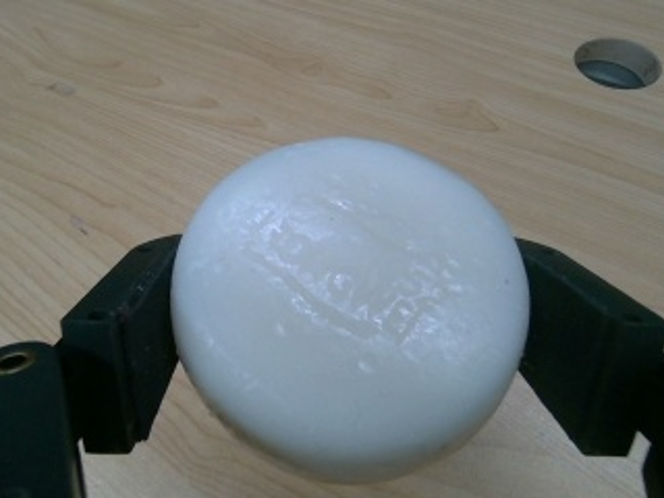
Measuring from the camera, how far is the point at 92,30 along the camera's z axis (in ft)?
1.103

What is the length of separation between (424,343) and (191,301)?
3.9 cm

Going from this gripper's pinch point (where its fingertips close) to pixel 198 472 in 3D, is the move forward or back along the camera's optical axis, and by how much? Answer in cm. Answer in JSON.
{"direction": "forward", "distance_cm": 6.7}

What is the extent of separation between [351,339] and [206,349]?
24mm

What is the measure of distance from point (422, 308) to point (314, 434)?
1.02 inches

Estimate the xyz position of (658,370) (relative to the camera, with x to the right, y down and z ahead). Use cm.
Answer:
(4.8, 1.8, 7.0)

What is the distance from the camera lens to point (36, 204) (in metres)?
0.254

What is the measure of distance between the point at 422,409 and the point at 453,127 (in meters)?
0.234

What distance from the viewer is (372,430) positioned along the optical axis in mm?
68

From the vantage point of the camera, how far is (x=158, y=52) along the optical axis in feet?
1.046

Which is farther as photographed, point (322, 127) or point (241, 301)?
point (322, 127)

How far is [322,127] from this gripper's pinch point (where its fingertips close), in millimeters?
183

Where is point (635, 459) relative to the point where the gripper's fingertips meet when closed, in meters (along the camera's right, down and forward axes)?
(0.116, 0.075, 0.069)

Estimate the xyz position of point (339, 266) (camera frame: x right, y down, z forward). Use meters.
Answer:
(0.001, 0.003, 0.076)

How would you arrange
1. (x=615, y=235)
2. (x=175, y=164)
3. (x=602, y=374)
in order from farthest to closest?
1. (x=175, y=164)
2. (x=615, y=235)
3. (x=602, y=374)

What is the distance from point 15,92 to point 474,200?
1.140 feet

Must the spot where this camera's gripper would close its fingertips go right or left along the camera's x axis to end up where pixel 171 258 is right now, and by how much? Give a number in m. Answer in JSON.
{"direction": "left", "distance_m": 0.032}

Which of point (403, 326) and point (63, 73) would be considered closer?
point (403, 326)

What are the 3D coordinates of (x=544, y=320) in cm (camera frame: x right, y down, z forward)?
(3.8, 1.3, 8.4)

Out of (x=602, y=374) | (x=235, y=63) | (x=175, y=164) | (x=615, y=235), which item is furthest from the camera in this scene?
(x=235, y=63)

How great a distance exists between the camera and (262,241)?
78 millimetres

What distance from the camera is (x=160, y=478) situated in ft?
0.587

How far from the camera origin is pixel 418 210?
0.269 ft

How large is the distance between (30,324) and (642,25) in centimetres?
41.9

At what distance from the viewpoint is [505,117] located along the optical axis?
0.277m

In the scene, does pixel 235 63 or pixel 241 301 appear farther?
pixel 235 63

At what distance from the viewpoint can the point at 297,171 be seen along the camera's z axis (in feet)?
0.279
